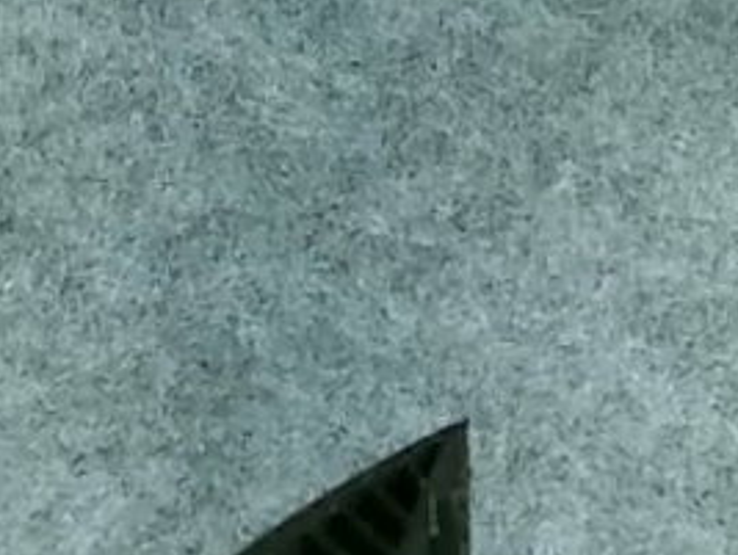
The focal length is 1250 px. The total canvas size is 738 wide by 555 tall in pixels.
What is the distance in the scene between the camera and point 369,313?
207 mm

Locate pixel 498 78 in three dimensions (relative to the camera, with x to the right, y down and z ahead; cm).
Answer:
(2.2, -3.3, 20.7)

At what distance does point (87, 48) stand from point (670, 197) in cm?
10.4

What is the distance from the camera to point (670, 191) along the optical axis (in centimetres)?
19.8

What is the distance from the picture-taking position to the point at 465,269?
0.204m

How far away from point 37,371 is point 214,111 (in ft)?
0.174

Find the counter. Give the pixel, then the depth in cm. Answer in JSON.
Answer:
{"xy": [474, 31], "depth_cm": 20.9}

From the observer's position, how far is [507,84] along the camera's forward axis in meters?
0.207

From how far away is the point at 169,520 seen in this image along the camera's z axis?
8.31 inches

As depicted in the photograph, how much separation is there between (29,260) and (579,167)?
0.312 ft

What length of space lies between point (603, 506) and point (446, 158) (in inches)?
2.46

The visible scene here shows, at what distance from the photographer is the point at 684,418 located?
193 mm

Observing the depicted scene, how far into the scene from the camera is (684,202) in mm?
197

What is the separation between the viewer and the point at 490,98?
207mm

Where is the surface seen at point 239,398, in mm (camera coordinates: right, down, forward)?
(-21, 20, 211)
